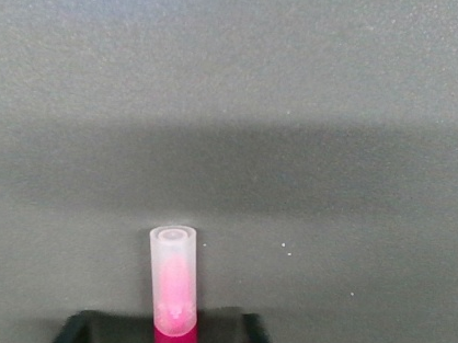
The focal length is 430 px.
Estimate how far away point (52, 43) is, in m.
0.128
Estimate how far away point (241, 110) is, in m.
0.136
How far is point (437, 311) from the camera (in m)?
0.162
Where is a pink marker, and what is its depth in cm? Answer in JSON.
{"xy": [173, 243], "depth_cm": 14.2}
